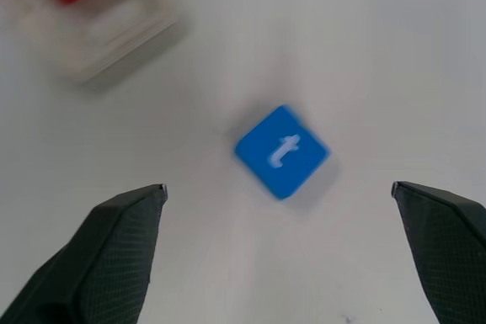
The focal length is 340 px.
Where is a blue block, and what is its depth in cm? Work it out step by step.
Position in the image: (280, 150)
Edges: (258, 125), (306, 178)
Span in the image = √((306 - 258)² + (178 - 125)²) = 72 px
Actual span ≈ 3.5 cm
Distance = focal length × actual span / span in the image = 340 × 3.5 / 72 = 16.5 cm
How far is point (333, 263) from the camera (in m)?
0.169
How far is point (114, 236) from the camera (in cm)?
6.8
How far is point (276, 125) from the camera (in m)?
0.168
